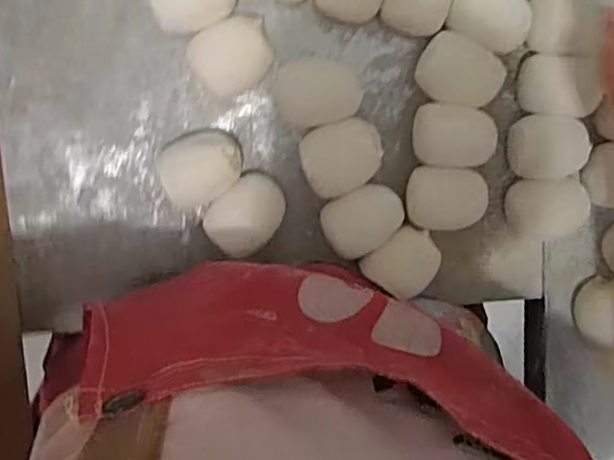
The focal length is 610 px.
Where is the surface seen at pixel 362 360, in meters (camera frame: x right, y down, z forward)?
(0.031, 0.072, 0.337)

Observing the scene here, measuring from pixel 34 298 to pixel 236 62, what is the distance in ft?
0.838

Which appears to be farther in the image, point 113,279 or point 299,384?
point 113,279

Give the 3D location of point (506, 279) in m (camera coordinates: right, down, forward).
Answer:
(0.173, 0.042, 0.523)

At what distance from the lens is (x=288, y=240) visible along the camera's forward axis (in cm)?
49.9

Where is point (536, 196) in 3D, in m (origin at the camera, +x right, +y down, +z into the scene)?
(0.190, -0.028, 0.496)

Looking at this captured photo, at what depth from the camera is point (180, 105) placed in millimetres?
484

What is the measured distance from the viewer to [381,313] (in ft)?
1.280

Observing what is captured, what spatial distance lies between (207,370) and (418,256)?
24.1 cm

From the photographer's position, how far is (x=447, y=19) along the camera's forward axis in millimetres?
459

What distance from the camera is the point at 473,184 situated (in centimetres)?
48.2

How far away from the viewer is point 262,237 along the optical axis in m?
0.471

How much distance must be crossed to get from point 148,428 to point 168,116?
0.932ft

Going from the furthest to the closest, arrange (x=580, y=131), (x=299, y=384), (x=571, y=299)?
(x=571, y=299) → (x=580, y=131) → (x=299, y=384)

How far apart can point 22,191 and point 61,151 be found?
0.045 metres

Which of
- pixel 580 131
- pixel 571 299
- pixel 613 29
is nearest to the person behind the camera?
pixel 613 29

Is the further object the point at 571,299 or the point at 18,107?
the point at 571,299

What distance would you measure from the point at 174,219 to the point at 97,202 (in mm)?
63

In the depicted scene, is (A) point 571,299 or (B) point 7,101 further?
(A) point 571,299

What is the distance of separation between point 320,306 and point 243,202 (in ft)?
0.379

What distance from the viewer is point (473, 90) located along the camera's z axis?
0.465 meters

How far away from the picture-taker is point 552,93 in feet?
1.535

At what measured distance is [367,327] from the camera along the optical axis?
1.240 feet
